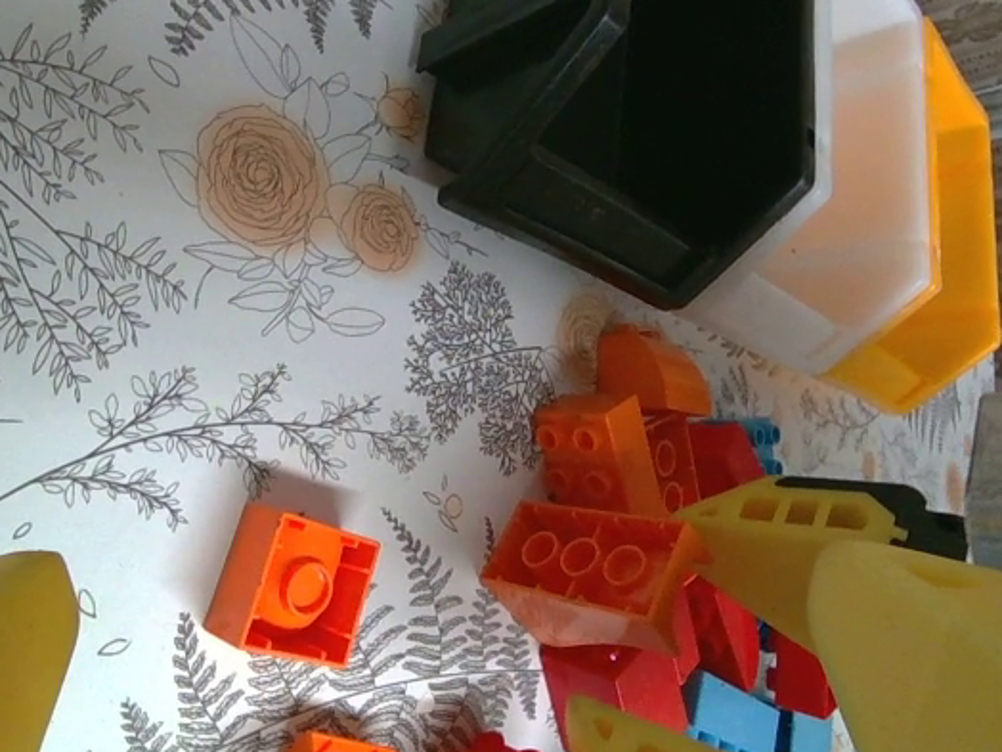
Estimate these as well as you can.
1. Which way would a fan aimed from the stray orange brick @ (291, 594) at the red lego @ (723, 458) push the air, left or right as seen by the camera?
right
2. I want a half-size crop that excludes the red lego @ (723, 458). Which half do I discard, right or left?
right
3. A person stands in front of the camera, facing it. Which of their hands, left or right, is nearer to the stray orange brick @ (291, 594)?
right
